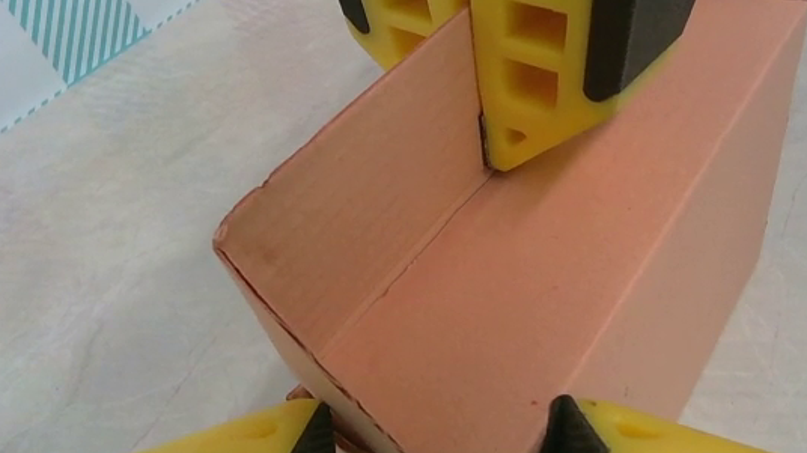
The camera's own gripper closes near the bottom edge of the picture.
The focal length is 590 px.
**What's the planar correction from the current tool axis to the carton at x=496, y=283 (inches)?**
To aim the arm at the carton at x=496, y=283, jog it 0.3in to the right and 0.6in up.

